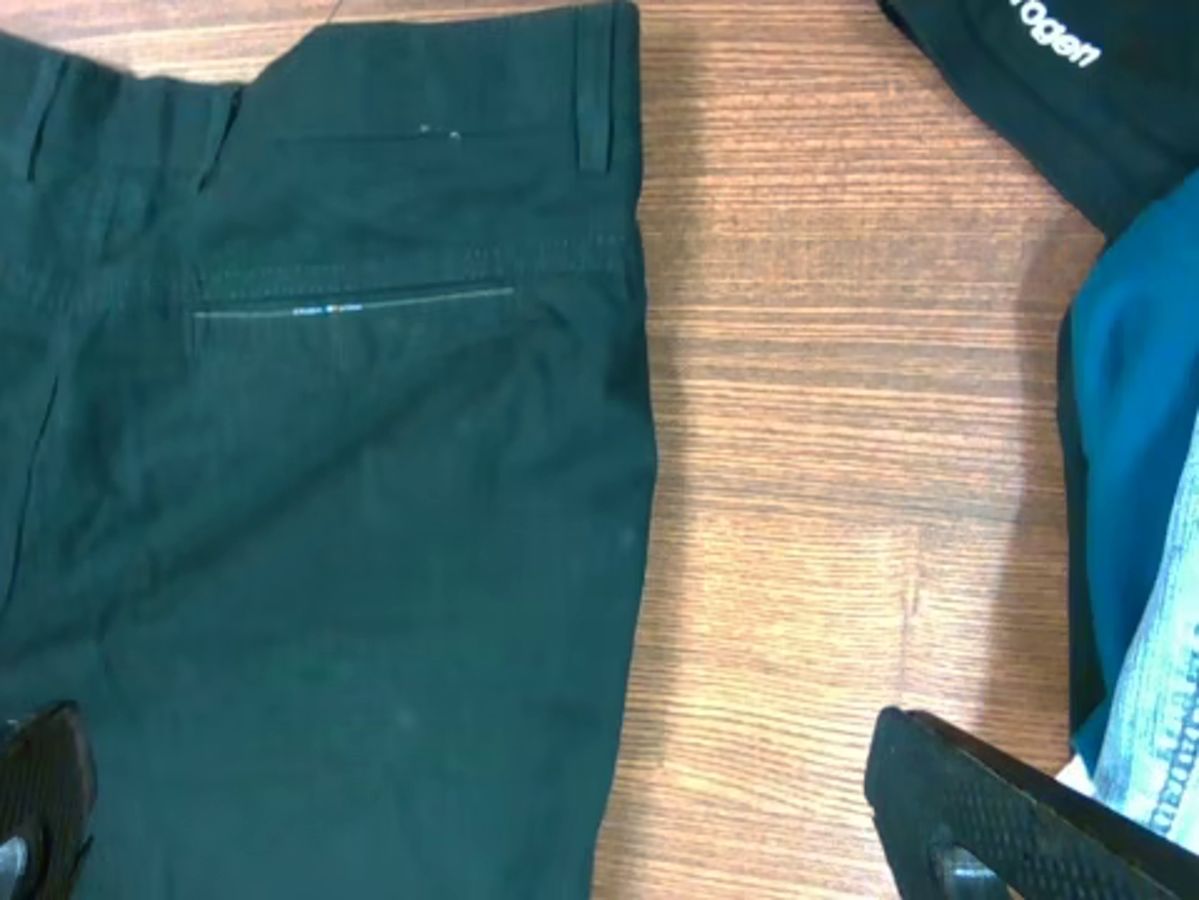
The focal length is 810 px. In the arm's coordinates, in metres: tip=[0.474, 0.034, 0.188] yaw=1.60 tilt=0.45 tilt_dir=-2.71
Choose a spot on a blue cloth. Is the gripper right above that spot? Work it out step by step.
Blue cloth: at (1162, 283)
Spot straight below the gripper: (601, 542)
Gap right in the picture ≈ 0.158 m
Gap up in the picture ≈ 0.081 m
Picture right, in the arm's axes = (cos(yaw), sin(yaw)) = (cos(1.60), sin(1.60)) = (-0.029, 1.000)
Picture up, in the arm's axes = (-sin(yaw), cos(yaw)) = (-1.000, -0.029)
Move = gap right × picture right + gap up × picture up = 0.158 × (-0.029, 1.000) + 0.081 × (-1.000, -0.029) = (-0.086, 0.156) m
Target = tip + move = (0.474, 0.034) + (-0.086, 0.156) = (0.388, 0.190) m
Distance to move = √((-0.086)² + 0.156²) = 0.178 m
Lined up (within 0.02 m)? 0.178 ≥ 0.02, so no
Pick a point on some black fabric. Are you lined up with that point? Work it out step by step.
Black fabric: at (181, 426)
Spot straight below the gripper: (601, 542)
Gap right in the picture ≈ -0.164 m
Gap up in the picture ≈ 0.039 m
Picture right, in the arm's axes = (cos(yaw), sin(yaw)) = (cos(1.60), sin(1.60)) = (-0.029, 1.000)
Picture up, in the arm's axes = (-sin(yaw), cos(yaw)) = (-1.000, -0.029)
Move = gap right × picture right + gap up × picture up = -0.164 × (-0.029, 1.000) + 0.039 × (-1.000, -0.029) = (-0.034, -0.165) m
Target = tip + move = (0.474, 0.034) + (-0.034, -0.165) = (0.440, -0.131) m
Distance to move = √((-0.034)² + (-0.165)²) = 0.168 m
Lined up (within 0.02 m)? 0.168 ≥ 0.02, so no
